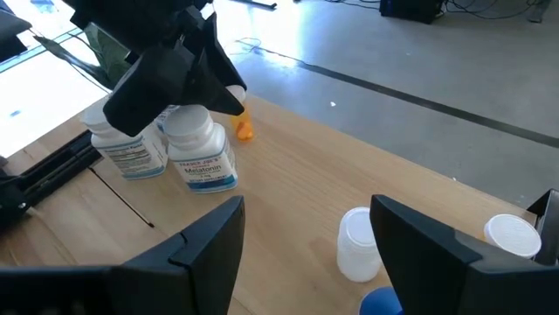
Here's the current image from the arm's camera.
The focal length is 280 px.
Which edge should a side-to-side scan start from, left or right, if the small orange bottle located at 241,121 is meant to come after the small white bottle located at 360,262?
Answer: right
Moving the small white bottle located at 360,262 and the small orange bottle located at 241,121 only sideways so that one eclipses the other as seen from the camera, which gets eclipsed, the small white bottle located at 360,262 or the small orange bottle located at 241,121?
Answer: the small orange bottle
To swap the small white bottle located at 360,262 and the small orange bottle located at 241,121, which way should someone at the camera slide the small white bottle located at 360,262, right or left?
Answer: left
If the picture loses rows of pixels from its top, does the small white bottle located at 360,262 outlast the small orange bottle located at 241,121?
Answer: yes
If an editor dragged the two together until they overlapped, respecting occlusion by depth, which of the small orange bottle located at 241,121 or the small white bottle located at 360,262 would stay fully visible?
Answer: the small white bottle
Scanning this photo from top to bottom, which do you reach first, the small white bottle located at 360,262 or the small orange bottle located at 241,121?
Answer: the small orange bottle
